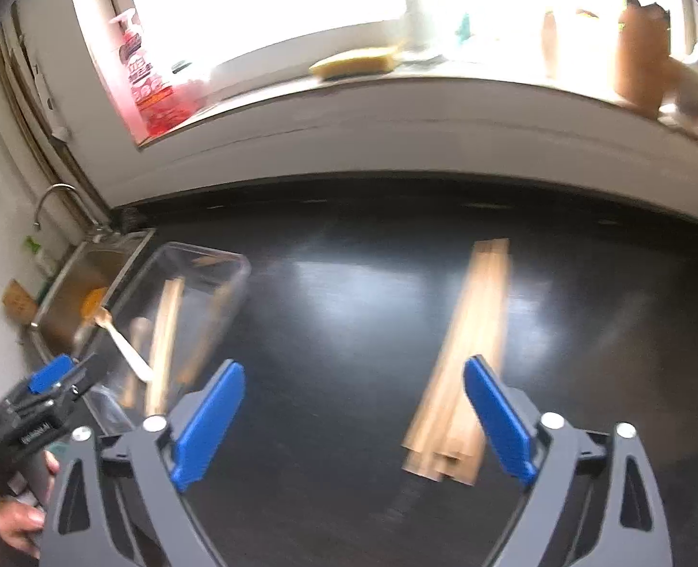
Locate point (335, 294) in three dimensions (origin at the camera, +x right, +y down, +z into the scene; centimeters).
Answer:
(-1.5, 1.2, 32.3)

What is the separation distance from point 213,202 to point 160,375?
1.127 ft

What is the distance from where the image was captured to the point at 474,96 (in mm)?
266

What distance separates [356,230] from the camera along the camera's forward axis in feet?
1.248

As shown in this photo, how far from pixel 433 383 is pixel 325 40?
45.4 centimetres

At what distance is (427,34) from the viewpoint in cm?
25.6

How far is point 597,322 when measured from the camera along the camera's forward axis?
0.225 m

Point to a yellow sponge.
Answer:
[353,62]

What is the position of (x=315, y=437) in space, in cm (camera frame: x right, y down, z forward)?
(-2.9, 13.4, 23.1)

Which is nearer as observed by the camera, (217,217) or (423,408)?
(423,408)

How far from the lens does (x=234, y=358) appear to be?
0.298m

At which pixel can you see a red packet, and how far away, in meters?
(147, 88), 0.346 meters

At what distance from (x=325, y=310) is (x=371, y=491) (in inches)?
7.39

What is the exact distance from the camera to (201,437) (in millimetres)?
75

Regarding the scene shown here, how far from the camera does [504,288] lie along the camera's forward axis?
0.279 meters

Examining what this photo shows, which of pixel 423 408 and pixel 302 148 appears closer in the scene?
pixel 423 408

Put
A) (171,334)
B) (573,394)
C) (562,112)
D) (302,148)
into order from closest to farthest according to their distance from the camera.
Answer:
(573,394), (562,112), (171,334), (302,148)

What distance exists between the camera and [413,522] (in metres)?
0.169

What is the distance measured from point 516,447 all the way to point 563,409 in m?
0.197
